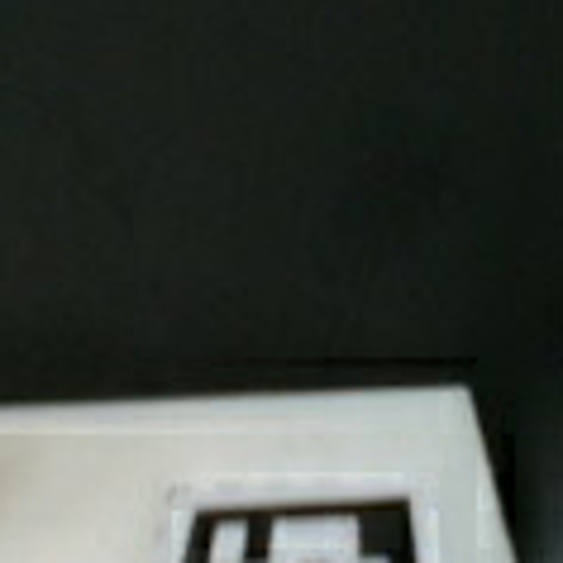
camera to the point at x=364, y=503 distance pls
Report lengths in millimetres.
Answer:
69
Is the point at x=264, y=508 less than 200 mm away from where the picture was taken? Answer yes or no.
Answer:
yes
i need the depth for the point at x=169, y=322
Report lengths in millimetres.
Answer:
91
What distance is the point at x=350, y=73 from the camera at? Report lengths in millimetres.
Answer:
83
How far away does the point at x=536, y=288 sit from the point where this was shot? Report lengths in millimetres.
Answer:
83
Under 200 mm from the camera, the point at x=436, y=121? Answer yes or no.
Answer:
yes
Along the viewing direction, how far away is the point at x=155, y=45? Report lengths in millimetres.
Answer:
86
